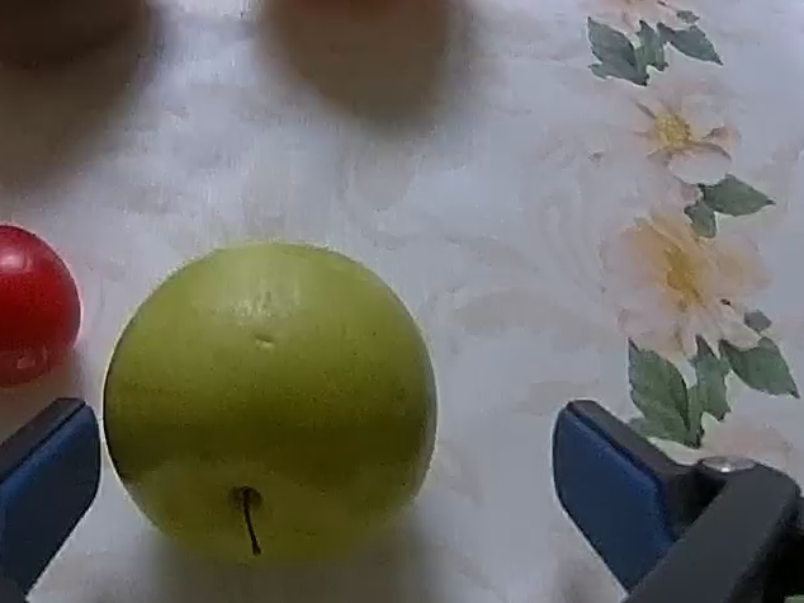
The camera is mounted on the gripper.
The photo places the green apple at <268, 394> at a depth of 132 mm.
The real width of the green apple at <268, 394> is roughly 50 mm.
